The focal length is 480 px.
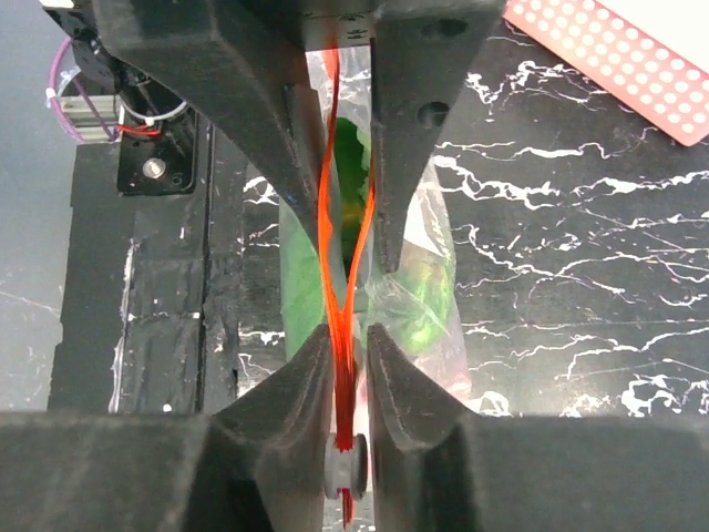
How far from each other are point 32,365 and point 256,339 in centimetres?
18.5

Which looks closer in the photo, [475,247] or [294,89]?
[294,89]

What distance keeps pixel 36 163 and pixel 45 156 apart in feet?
0.035

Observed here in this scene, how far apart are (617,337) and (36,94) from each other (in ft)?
1.914

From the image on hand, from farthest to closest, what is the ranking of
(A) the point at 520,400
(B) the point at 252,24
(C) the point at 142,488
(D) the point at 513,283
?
(D) the point at 513,283
(A) the point at 520,400
(B) the point at 252,24
(C) the point at 142,488

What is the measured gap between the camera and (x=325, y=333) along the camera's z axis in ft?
0.440

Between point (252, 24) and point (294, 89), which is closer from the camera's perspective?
point (252, 24)

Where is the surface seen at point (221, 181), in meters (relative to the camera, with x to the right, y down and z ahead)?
(-0.124, -0.079, 0.447)

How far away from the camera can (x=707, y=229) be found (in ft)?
1.387

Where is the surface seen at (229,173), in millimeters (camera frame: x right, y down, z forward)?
(-116, -86, 449)

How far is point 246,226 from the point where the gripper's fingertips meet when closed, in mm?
296

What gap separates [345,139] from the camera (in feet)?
0.613

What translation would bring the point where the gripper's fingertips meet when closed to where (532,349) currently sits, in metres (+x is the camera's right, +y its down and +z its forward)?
(0.153, 0.049, 0.243)

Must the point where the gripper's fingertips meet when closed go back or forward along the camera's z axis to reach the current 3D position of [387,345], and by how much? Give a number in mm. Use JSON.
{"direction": "back", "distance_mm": 26}

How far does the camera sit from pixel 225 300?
0.413 m

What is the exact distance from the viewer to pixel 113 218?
0.429 metres

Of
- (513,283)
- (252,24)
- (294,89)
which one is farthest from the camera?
(513,283)

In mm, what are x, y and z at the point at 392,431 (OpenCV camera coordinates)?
(6, 25, 71)

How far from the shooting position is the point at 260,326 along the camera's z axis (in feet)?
1.307

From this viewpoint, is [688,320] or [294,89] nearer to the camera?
[294,89]

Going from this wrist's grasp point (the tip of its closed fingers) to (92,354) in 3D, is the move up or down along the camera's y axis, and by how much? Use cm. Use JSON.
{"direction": "down", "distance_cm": 5.3}

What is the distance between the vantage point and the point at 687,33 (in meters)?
0.481

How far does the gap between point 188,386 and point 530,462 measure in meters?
0.395

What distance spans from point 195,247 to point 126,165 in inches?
4.12

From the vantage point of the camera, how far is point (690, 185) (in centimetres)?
43.6

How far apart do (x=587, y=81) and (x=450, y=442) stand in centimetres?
52.3

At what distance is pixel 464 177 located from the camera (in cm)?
43.9
